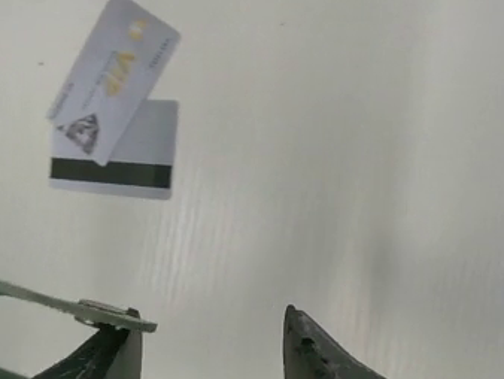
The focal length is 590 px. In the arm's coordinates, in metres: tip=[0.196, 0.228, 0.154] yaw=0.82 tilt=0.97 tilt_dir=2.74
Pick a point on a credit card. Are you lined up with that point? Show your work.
Credit card: pixel (123, 60)
Where the gripper would land if lowered vertically: (348, 290)
Gap right in the picture ≈ -0.126 m
Gap up in the picture ≈ 0.126 m
Picture right, in the arm's axes = (cos(yaw), sin(yaw)) = (cos(0.82), sin(0.82)) = (0.682, 0.731)
Picture up, in the arm's axes = (-sin(yaw), cos(yaw)) = (-0.731, 0.682)
Move = gap right * picture right + gap up * picture up = -0.126 * (0.682, 0.731) + 0.126 * (-0.731, 0.682) = (-0.178, -0.006) m
Target = tip + move = (0.196, 0.228) + (-0.178, -0.006) = (0.018, 0.222) m
Distance to move = sqrt((-0.178)^2 + (-0.006)^2) = 0.178 m
Lined up (within 0.02 m)? 0.178 >= 0.02, so no
